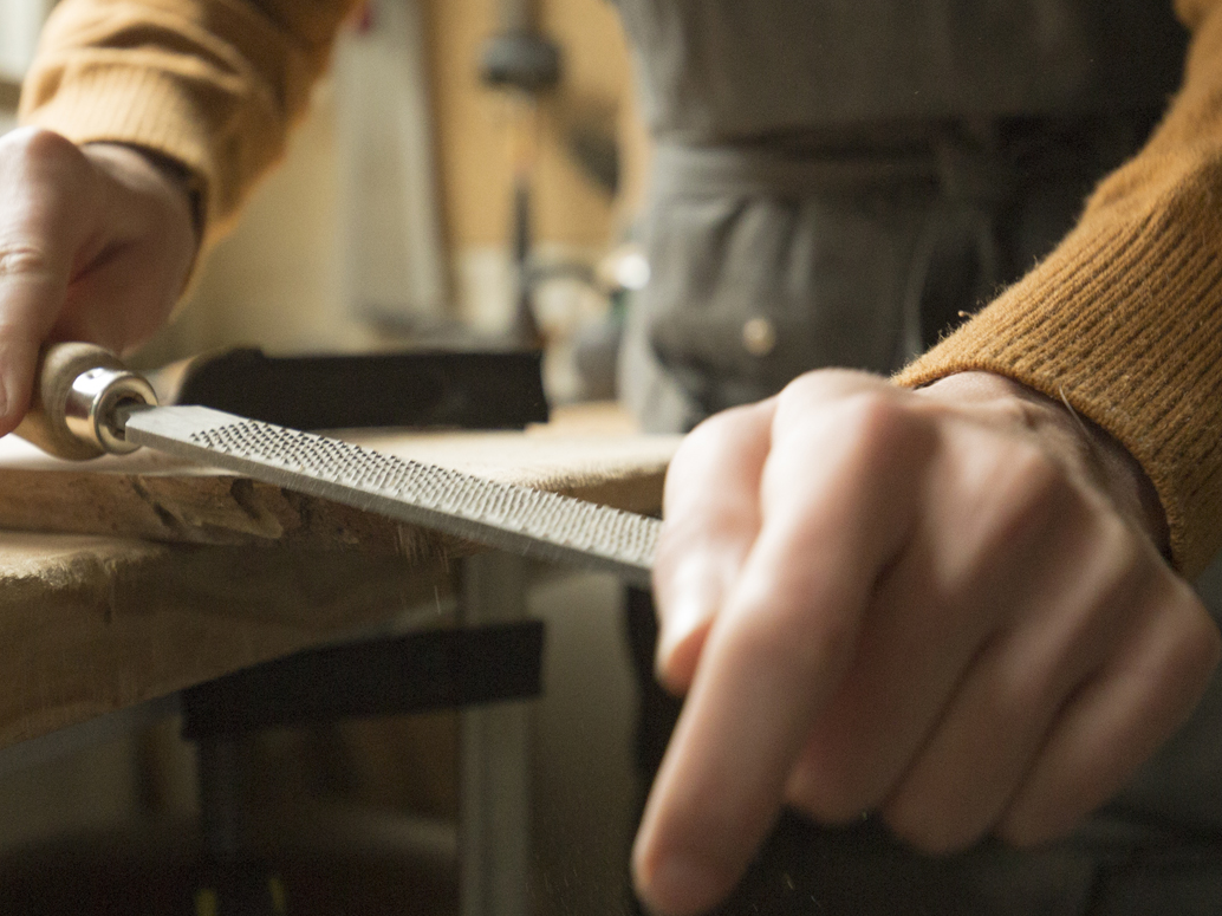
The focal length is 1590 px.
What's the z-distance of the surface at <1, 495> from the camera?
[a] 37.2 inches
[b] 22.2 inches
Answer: [b] 22.2 inches
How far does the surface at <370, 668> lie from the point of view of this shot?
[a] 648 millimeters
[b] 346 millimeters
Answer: [a] 648 millimeters
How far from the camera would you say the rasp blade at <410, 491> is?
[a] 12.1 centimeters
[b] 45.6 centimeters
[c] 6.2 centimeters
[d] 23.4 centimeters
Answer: [b] 45.6 centimeters
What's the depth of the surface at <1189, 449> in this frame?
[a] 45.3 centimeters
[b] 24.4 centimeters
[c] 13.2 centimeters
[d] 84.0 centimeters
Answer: [a] 45.3 centimeters
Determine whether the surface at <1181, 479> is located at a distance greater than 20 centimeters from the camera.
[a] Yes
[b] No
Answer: [a] Yes
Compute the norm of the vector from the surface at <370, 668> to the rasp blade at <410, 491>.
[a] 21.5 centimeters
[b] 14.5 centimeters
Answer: [a] 21.5 centimeters
